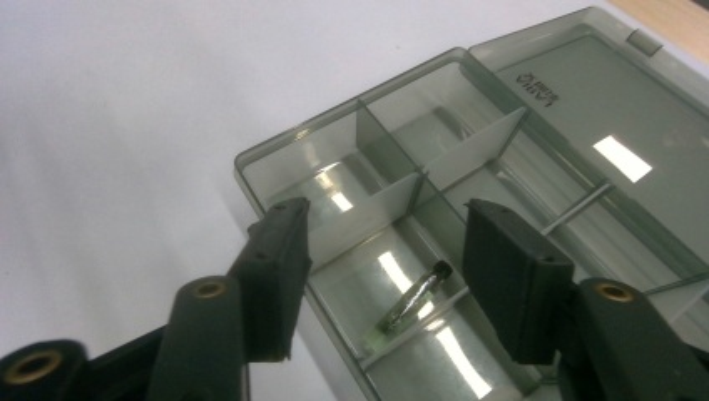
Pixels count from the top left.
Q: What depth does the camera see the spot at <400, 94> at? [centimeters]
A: 18.8
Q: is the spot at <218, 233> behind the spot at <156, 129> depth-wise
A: Nope.
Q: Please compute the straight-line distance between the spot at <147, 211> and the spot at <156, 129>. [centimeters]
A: 5.4
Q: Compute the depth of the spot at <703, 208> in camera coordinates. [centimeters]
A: 19.3
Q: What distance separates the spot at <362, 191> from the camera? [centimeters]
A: 19.4
